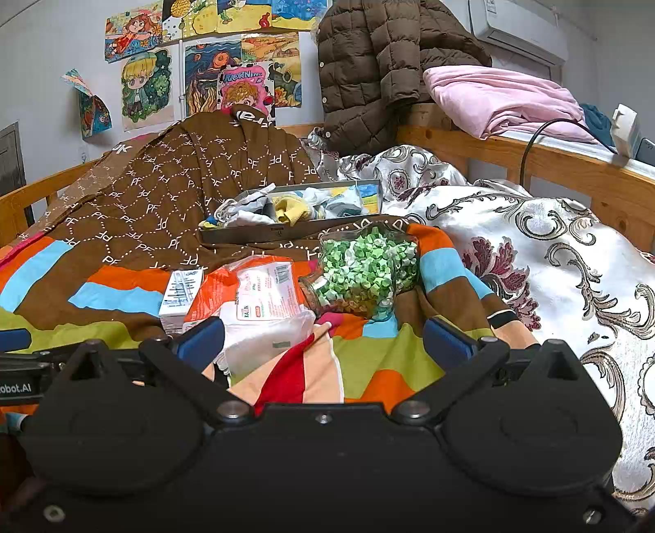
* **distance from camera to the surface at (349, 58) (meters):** 0.94
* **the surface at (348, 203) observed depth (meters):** 0.67
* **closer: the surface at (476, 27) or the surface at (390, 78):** surface at (390, 78)
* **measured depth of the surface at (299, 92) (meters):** 1.35
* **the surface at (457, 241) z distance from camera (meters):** 0.46
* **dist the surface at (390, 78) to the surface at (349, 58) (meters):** 0.19
